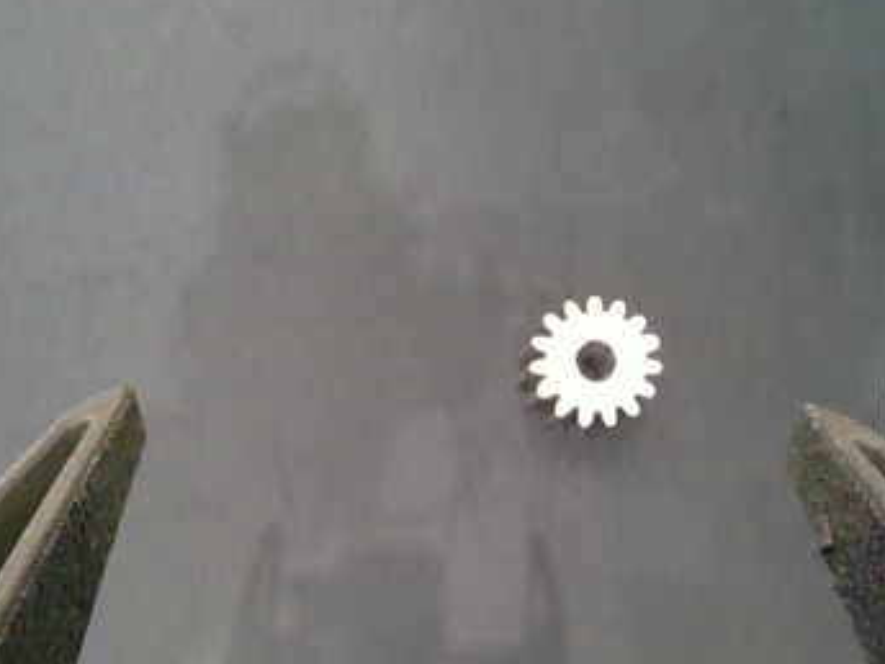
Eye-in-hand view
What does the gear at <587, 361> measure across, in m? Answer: Somewhere near 0.051 metres.
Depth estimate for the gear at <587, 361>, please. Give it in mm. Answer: 339 millimetres, roughly.
